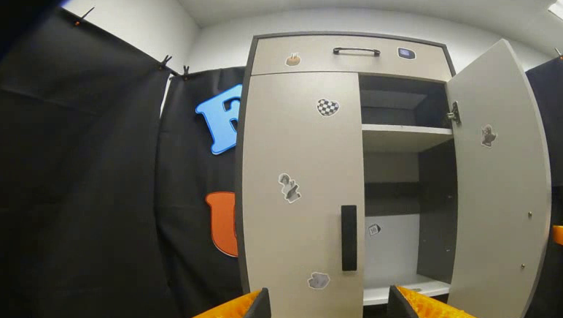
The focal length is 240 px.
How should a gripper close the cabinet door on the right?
Push gently on the door near its free edge, swinging it around its hinges until it shuts.

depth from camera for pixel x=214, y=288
approx. 84.8 cm

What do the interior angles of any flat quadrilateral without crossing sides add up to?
They add up to 360 degrees.

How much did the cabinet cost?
Can't tell from the photo.

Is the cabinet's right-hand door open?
Yes, it is open.

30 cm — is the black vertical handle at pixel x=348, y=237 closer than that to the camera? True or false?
false

